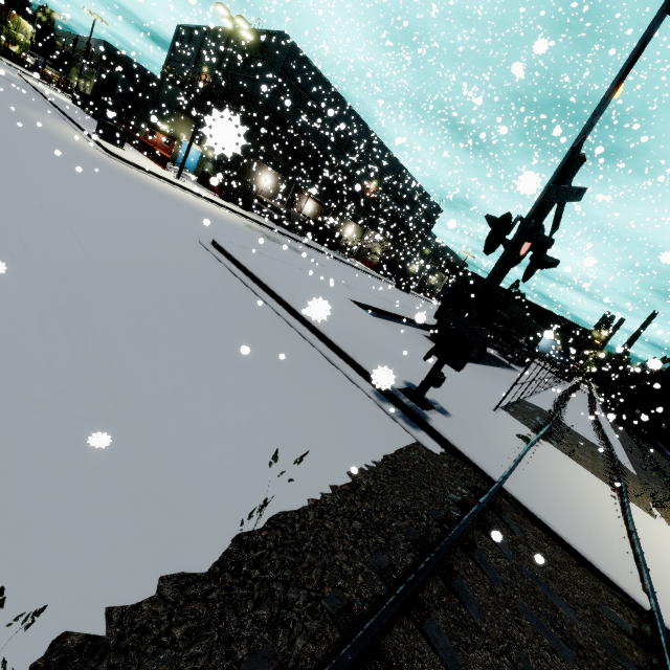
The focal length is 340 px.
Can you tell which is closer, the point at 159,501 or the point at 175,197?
the point at 159,501

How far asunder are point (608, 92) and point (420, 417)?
5.77 meters

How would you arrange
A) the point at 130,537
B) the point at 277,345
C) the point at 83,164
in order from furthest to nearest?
1. the point at 83,164
2. the point at 277,345
3. the point at 130,537

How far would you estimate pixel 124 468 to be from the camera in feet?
8.78

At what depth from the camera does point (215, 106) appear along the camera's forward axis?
3619 centimetres

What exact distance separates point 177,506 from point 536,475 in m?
6.63

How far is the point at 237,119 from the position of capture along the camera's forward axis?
4.14 feet

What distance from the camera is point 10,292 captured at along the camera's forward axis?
3.89 m

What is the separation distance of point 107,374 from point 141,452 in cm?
112

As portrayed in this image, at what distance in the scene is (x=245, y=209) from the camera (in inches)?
1110

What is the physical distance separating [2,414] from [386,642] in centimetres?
333

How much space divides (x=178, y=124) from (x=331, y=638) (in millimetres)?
44243

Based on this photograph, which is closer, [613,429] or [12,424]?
[12,424]

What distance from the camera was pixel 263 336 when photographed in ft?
21.4

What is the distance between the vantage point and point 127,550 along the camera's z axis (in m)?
2.19

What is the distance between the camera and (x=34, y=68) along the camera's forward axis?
63094mm

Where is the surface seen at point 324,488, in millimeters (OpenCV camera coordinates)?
(-119, 1654, 3613)

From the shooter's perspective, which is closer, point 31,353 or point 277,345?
point 31,353

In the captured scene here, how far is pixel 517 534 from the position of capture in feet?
14.8

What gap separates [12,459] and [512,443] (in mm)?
8386

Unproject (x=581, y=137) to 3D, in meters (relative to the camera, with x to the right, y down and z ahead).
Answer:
(3.58, -2.87, 4.87)

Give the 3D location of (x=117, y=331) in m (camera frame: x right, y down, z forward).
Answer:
(-2.76, -0.05, 4.26)

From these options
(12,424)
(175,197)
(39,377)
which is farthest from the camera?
(175,197)
